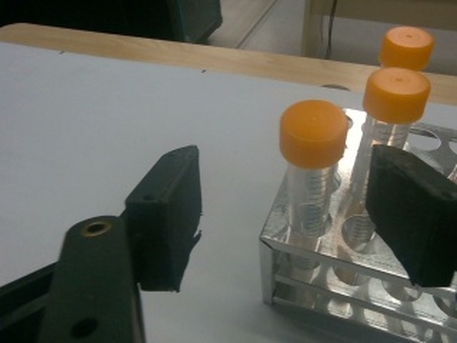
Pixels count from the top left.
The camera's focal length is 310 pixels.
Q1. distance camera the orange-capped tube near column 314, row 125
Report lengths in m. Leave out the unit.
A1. 0.09

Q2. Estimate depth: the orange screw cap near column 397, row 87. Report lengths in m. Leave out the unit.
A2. 0.10

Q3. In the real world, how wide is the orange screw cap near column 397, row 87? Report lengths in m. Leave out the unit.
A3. 0.02

